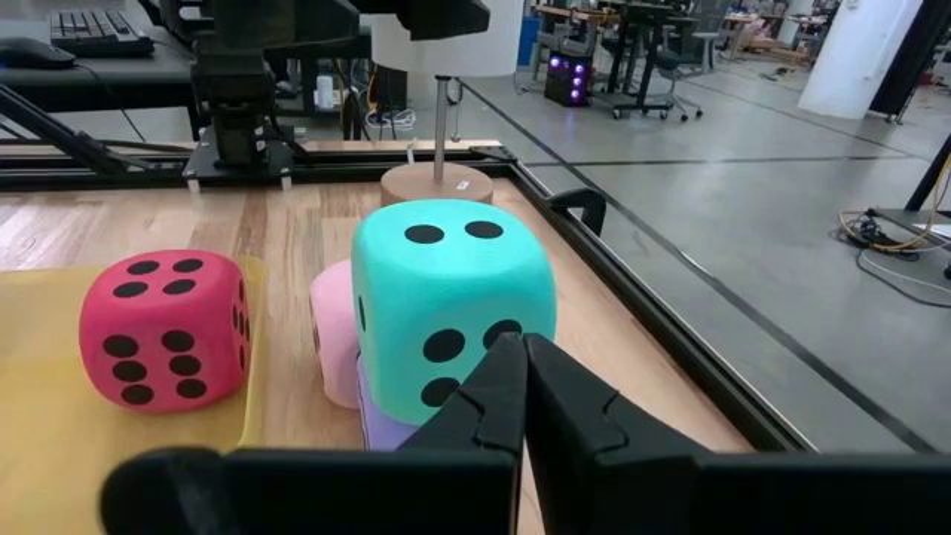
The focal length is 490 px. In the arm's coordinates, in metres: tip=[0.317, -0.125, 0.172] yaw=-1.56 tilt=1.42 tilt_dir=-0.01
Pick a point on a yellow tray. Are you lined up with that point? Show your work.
Yellow tray: at (70, 436)
Spot straight below the gripper: below the picture
Error right in the picture ~ -0.239 m
Error up in the picture ~ 0.116 m
Picture right, in the arm's axes = (cos(yaw), sin(yaw)) = (cos(-1.56), sin(-1.56)) = (0.011, -1.000)
Picture up, in the arm's axes = (-sin(yaw), cos(yaw)) = (1.000, 0.011)
Move = error right * picture right + error up * picture up = -0.239 * (0.011, -1.000) + 0.116 * (1.000, 0.011) = (0.113, 0.240) m
Target = tip + move = (0.317, -0.125) + (0.113, 0.240) = (0.430, 0.115) m
Length of the move = sqrt(0.113**2 + 0.240**2) = 0.265 m
Lined up (within 0.02 m)? 0.265 >= 0.02, so no
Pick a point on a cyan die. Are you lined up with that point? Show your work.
Cyan die: at (453, 281)
Spot straight below the gripper: below the picture
Error right in the picture ~ -0.016 m
Error up in the picture ~ 0.071 m
Picture right, in the arm's axes = (cos(yaw), sin(yaw)) = (cos(-1.56), sin(-1.56)) = (0.011, -1.000)
Picture up, in the arm's axes = (-sin(yaw), cos(yaw)) = (1.000, 0.011)
Move = error right * picture right + error up * picture up = -0.016 * (0.011, -1.000) + 0.071 * (1.000, 0.011) = (0.071, 0.017) m
Target = tip + move = (0.317, -0.125) + (0.071, 0.017) = (0.388, -0.108) m
Length of the move = sqrt(0.071**2 + 0.017**2) = 0.073 m
Lined up (within 0.02 m)? 0.073 >= 0.02, so no
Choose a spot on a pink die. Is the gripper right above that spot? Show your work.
Pink die: at (164, 320)
Spot straight below the gripper: below the picture
Error right in the picture ~ -0.180 m
Error up in the picture ~ 0.138 m
Picture right, in the arm's axes = (cos(yaw), sin(yaw)) = (cos(-1.56), sin(-1.56)) = (0.011, -1.000)
Picture up, in the arm's axes = (-sin(yaw), cos(yaw)) = (1.000, 0.011)
Move = error right * picture right + error up * picture up = -0.180 * (0.011, -1.000) + 0.138 * (1.000, 0.011) = (0.136, 0.182) m
Target = tip + move = (0.317, -0.125) + (0.136, 0.182) = (0.453, 0.057) m
Length of the move = sqrt(0.136**2 + 0.182**2) = 0.227 m
Lined up (within 0.02 m)? 0.227 >= 0.02, so no
